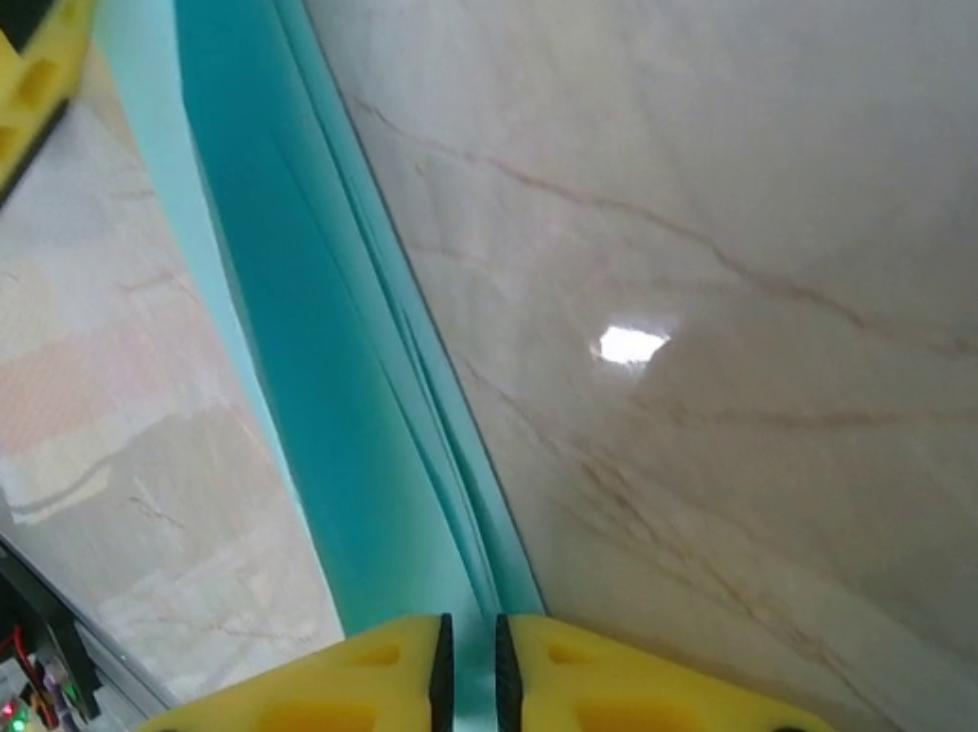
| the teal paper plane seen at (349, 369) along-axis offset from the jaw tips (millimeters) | 20 |
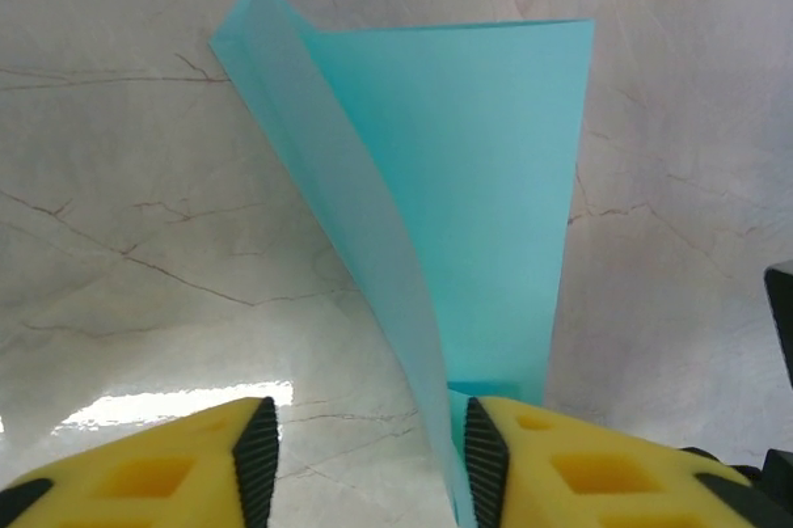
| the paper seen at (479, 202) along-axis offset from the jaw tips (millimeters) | 40 |
